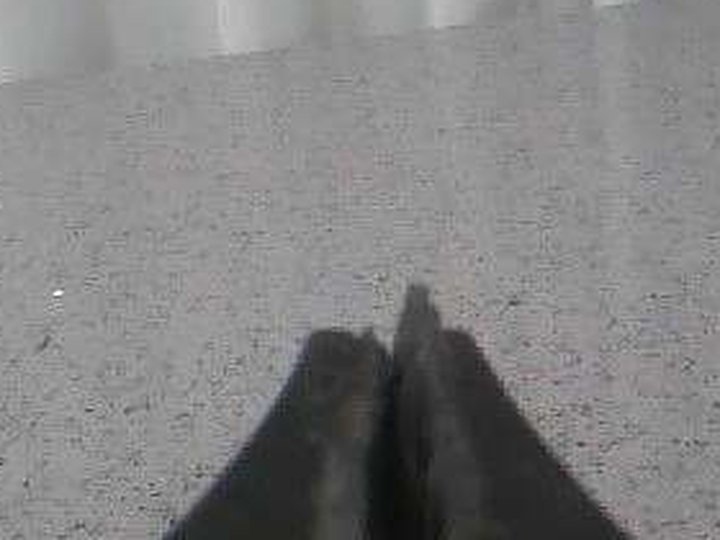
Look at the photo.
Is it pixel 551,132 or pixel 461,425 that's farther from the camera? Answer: Pixel 551,132, I'd say.
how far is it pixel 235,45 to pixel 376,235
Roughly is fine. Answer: About 0.27 meters.
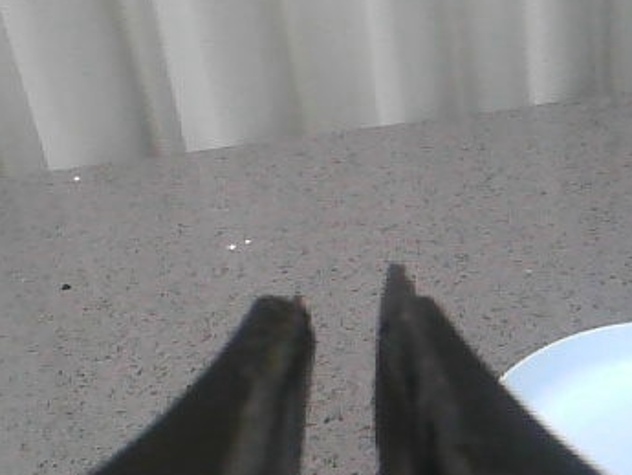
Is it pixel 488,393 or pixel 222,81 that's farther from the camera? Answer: Pixel 222,81, I'd say.
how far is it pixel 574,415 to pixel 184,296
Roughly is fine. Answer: About 0.26 meters.
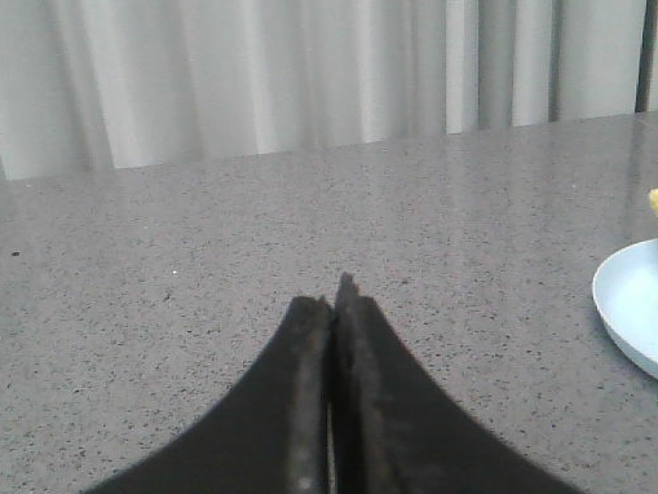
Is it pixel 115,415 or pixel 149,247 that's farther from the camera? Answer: Pixel 149,247, I'd say.
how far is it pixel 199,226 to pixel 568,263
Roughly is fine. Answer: About 0.33 meters.
